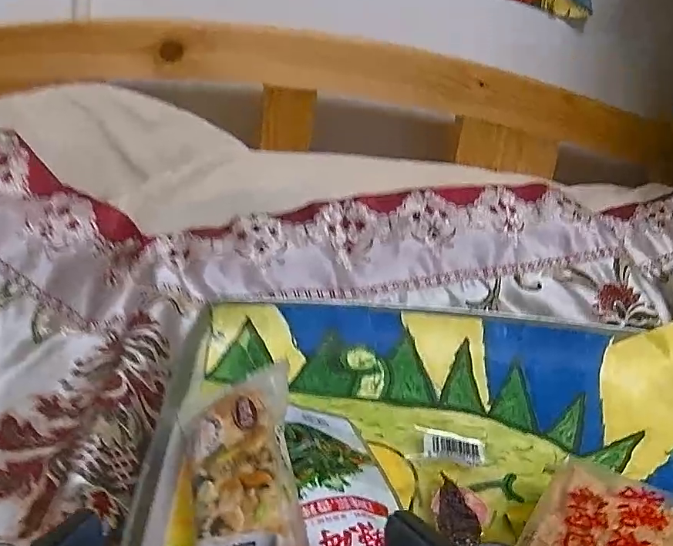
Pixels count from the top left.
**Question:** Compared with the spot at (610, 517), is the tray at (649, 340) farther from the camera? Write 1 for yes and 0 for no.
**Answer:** 1

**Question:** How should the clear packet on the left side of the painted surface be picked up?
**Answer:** Grip it gently by the sealed top edge so the contents don't get crushed.

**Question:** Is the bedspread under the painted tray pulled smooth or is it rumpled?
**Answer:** It is rumpled, with visible folds and a gathered ruffle.

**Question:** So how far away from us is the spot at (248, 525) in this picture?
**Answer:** Maybe 179 mm.

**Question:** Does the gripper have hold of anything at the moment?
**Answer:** It doesn't appear to be holding anything; its dark tips just show at the bottom edge of the photo.

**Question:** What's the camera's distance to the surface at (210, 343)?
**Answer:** Its depth is about 337 mm.

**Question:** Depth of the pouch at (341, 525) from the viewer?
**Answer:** 210 mm, roughly.

